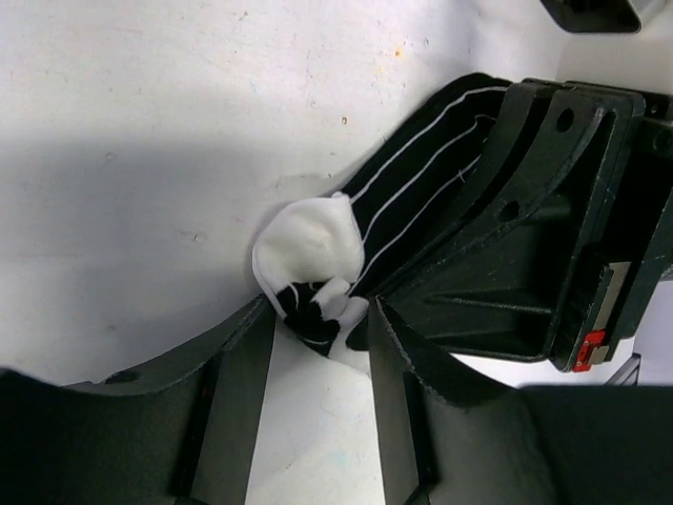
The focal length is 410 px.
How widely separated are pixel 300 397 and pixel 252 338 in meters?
0.068

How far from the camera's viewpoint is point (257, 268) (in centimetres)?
14.8

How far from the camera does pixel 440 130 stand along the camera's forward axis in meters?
0.195

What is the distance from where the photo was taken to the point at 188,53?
12.0cm

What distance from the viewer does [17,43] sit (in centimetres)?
9.5

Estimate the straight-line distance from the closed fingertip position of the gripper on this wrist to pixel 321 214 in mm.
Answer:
33

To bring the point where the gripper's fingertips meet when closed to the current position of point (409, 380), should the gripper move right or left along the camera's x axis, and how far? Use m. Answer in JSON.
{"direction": "right", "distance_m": 0.020}

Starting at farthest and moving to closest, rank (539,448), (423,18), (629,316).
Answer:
(423,18) > (629,316) > (539,448)

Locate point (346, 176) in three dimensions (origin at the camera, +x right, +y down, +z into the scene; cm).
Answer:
(0.5, -3.2, 17.0)

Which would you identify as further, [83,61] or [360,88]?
[360,88]

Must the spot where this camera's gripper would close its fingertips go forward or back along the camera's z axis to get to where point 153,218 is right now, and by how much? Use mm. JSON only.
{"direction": "back", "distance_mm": 28}

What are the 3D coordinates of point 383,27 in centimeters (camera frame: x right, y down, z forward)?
(2.0, -9.5, 17.0)

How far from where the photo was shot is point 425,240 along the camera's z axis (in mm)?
169

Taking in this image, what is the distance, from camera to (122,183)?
11.4 cm

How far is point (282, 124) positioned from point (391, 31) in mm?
71

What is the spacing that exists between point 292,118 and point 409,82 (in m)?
0.069

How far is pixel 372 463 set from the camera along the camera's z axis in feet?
0.706

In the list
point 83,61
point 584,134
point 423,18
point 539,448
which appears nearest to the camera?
point 539,448

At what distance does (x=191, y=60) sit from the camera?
121mm

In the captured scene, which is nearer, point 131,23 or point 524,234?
point 131,23

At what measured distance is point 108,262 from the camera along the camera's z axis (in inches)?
4.54

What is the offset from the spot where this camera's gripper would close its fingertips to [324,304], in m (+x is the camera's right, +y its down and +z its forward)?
(0.002, 0.001, 0.007)

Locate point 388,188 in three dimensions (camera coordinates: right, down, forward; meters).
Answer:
(0.023, -0.029, 0.180)

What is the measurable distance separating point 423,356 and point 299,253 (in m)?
0.075

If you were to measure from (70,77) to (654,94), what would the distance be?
169 mm

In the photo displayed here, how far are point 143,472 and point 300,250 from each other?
0.101 m

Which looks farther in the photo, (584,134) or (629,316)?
(629,316)
